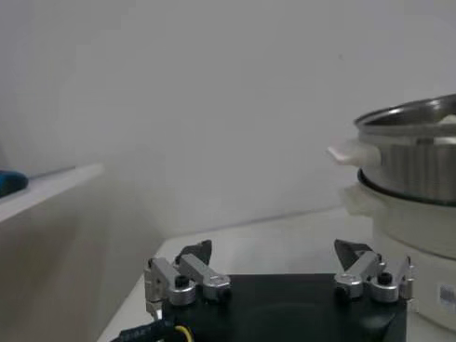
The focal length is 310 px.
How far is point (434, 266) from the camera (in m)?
0.302
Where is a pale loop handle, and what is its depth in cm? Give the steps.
Pixel: (355, 153)
Opposite edges: (328, 153), (380, 153)
Size in pixels = 380 - 328 = 52 px
Real size: about 6.0 cm
Depth = focal length * real size / size in pixels = 310 * 6.0 / 52 = 35.8 cm
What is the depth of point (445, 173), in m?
0.270
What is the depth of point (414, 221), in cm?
30.8
